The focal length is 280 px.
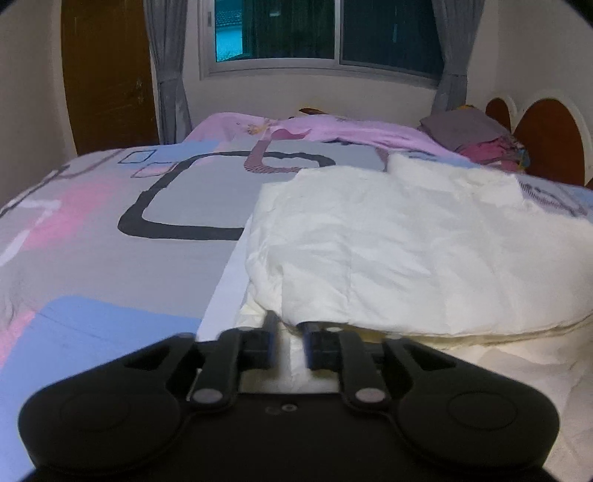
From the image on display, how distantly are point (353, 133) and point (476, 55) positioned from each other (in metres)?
1.707

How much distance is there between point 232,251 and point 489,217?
0.254m

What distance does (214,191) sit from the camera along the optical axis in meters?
0.347

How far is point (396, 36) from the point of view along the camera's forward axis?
4.360ft

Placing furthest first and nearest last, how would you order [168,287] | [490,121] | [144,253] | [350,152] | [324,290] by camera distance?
[490,121] → [350,152] → [144,253] → [168,287] → [324,290]

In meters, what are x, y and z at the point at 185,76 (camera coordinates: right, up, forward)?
(-0.701, 1.142, 1.448)

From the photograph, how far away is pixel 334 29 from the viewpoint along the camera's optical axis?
133.8 centimetres

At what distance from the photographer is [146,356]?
0.078 metres

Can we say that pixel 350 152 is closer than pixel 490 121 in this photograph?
Yes

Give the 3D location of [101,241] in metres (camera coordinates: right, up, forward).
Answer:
(-0.214, 0.010, 0.256)

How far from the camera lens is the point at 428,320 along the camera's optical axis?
143mm

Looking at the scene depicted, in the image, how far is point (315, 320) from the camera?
142mm

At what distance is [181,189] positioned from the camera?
0.350 meters

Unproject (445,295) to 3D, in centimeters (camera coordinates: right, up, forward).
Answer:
(10.2, -2.9, 16.2)

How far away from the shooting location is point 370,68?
1.476m

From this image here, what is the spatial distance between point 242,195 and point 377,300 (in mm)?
238

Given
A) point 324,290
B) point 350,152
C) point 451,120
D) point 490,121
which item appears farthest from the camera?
point 451,120

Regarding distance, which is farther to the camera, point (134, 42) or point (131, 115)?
point (131, 115)

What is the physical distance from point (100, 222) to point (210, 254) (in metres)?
0.174

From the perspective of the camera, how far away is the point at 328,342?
10.4cm

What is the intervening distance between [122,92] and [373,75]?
170.9cm

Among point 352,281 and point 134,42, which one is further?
point 134,42

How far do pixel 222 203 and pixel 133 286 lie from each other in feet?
0.495
